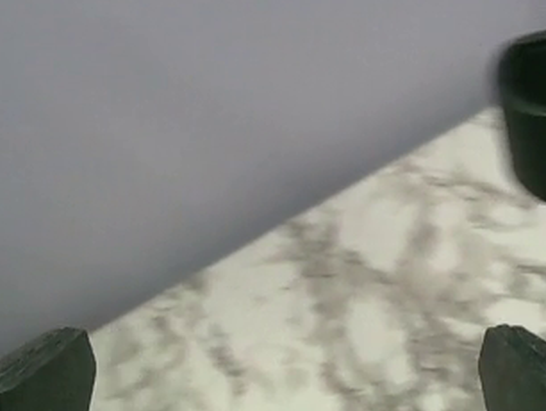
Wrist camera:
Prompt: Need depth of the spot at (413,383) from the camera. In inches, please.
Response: 21.3 in

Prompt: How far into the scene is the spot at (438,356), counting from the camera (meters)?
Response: 0.552 m

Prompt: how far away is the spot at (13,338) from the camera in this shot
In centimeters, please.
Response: 76.7 cm

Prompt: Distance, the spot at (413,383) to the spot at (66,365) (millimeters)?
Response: 449 mm

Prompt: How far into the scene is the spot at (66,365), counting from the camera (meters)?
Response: 0.134 m

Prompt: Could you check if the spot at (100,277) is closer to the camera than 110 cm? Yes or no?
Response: yes

